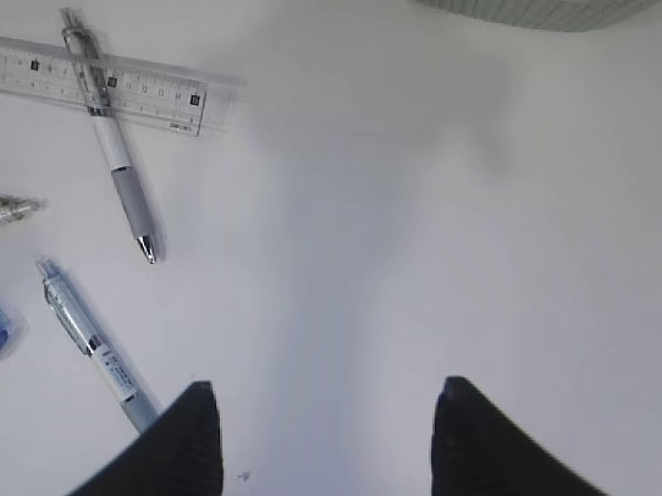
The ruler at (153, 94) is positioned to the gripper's left.
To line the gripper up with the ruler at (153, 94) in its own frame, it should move 8.7 cm to the left and 2.5 cm up.
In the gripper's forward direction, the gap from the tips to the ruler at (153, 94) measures 23.8 cm.
